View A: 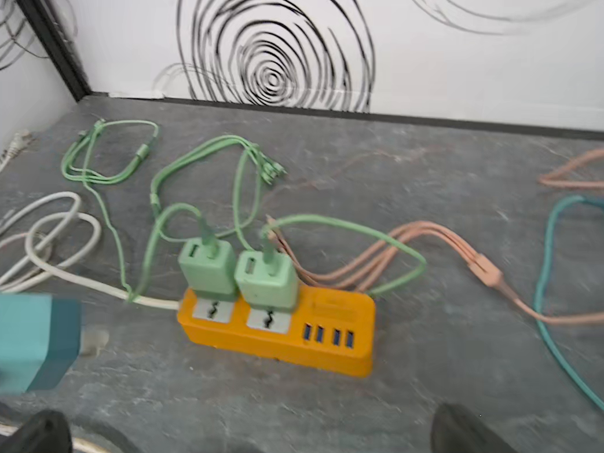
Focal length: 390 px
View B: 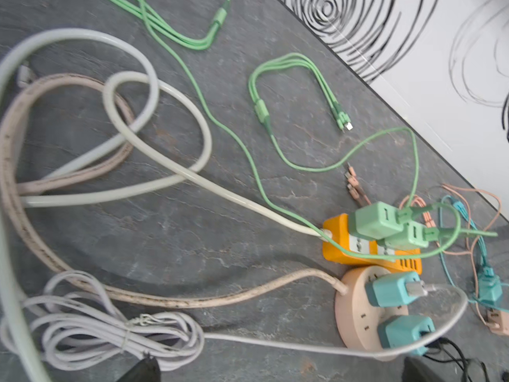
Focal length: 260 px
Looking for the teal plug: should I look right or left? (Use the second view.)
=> right
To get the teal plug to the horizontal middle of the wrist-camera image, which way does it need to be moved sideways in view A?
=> right
